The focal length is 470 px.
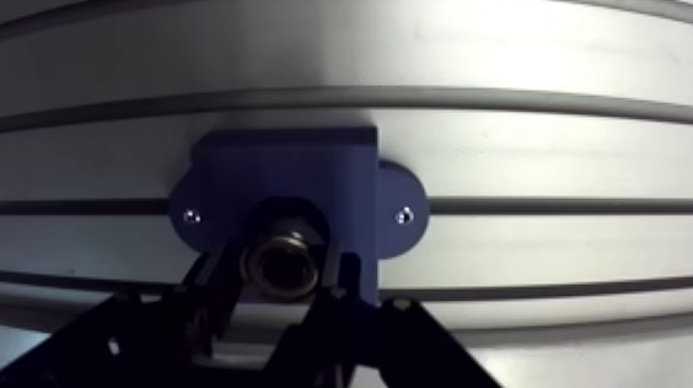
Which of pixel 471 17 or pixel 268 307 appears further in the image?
pixel 268 307

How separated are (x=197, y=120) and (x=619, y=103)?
0.194 meters

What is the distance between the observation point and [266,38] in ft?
0.605

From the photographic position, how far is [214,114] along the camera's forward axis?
0.652 ft

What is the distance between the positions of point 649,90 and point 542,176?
0.067 meters

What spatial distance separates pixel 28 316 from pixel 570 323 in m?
0.339

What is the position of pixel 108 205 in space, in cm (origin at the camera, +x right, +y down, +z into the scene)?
(-12.6, 0.5, 22.7)

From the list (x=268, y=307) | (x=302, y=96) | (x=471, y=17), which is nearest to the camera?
(x=471, y=17)

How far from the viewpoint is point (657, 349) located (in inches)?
8.96

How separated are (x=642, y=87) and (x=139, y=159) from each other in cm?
23.7

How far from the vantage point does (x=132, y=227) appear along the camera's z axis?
0.739ft

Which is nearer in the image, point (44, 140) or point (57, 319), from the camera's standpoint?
point (44, 140)

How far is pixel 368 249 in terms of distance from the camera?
19.4 cm

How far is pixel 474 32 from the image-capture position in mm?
178

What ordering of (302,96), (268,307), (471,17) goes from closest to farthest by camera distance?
(471,17) < (302,96) < (268,307)

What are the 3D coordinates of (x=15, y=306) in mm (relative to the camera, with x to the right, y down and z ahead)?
(-228, 74, 257)

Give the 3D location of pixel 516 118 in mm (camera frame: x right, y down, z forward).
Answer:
(73, -33, 192)

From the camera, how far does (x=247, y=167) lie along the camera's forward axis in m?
0.182

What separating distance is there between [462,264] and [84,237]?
0.202m

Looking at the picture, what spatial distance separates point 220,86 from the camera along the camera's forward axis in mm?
193

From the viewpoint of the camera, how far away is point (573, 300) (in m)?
0.229

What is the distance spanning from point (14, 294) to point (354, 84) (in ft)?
0.856
